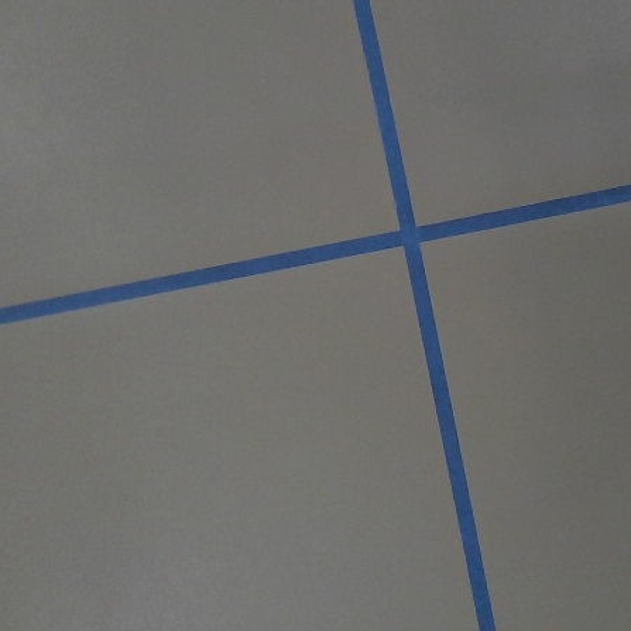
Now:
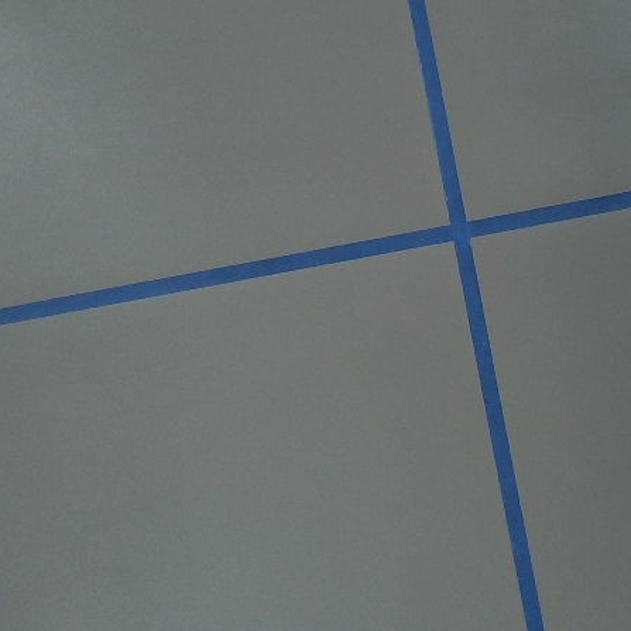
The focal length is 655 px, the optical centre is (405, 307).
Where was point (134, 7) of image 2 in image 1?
[83, 16]
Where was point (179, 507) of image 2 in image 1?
[140, 509]
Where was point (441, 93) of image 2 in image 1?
[389, 100]
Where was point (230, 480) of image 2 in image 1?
[189, 482]
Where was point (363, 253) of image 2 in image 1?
[315, 259]
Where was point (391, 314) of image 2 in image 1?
[343, 318]
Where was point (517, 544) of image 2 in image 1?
[468, 538]
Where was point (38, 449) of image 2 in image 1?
[1, 455]
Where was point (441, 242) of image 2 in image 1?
[392, 247]
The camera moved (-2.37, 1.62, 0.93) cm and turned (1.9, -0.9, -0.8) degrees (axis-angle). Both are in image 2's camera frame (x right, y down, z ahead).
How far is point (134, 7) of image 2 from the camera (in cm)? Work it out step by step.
Match in image 1: (83, 16)
Lens distortion: small
Corrected for the turn = (83, 16) rotated by (-1.9, 0.9, 0.8) degrees = (104, 39)
Disparity in y = 39 - 7 = 32 px
Pixels from centre = 39 - 307 = -268 px
Depth = (focal length * move down - pixels from centre * move ahead) / disparity = (655 * 1.62 - (-268) * 0.93) / 32 = (1061.1 - (-249.24)) / 32 = 1310.34 / 32 = 40.9 cm
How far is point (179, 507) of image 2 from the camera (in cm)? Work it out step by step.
Match in image 1: (140, 509)
Lens distortion: small
Corrected for the turn = (140, 509) rotated by (-1.9, 0.9, 0.8) degrees = (146, 528)
Disparity in x = 146 - 179 = -33 px
Pixels from centre = 146 - 405 = -259 px
Depth = (focal length * move right - pixels from centre * move ahead) / disparity = (655 * (-2.37) - (-259) * 0.93) / (-33) = (-1552.35 - (-240.87)) / (-33) = -1311.48 / (-33) = 39.7 cm
